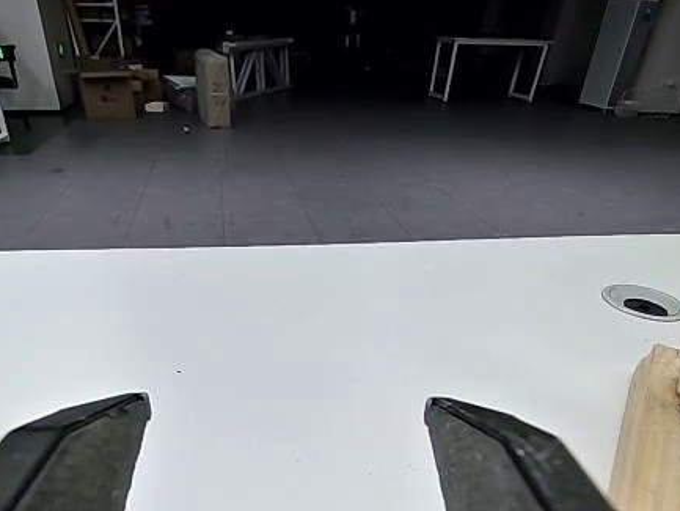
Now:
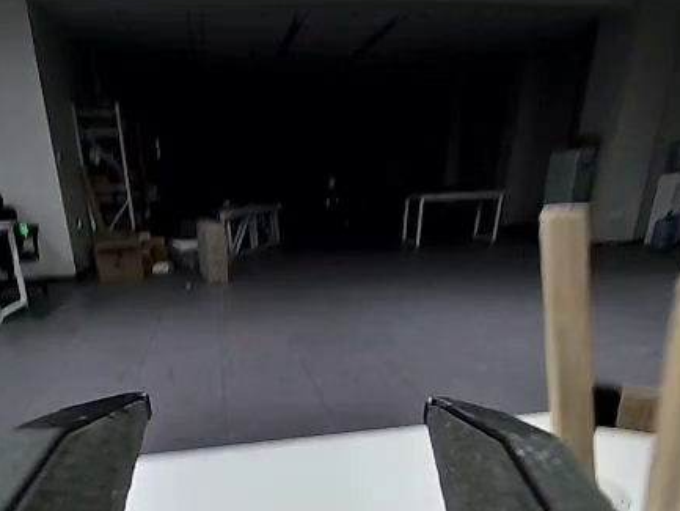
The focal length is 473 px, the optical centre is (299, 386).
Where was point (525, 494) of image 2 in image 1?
on the gripper
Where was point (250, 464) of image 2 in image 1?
[263, 255]
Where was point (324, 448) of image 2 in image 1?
[346, 247]
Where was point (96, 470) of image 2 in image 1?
on the gripper
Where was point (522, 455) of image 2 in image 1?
on the gripper
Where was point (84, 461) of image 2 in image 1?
on the gripper
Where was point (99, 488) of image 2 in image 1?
on the gripper
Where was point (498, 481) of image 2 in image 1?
on the gripper
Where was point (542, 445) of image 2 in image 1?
on the gripper
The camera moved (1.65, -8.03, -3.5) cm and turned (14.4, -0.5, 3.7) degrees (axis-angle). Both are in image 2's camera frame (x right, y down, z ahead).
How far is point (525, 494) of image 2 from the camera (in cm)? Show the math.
In image 1: it moves with the camera, so can't triangulate
Depth ≈ 6.3 cm
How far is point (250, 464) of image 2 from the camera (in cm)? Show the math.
In image 1: (263, 255)
Lens distortion: small
Without the rotation = (263, 255) rotated by (-14.4, 0.5, -3.7) degrees = (264, 379)
Shift in y = 379 - 464 = -85 px
Pixels from centre = 379 - 386 = -7 px
Depth = (focal length × move down - pixels from centre × move ahead) / shift = (473 × (-8.03) - (-7) × (-3.5)) / (-85) = (-3798.19 - 24.5) / (-85) = -3822.69 / (-85) = 45.0 cm
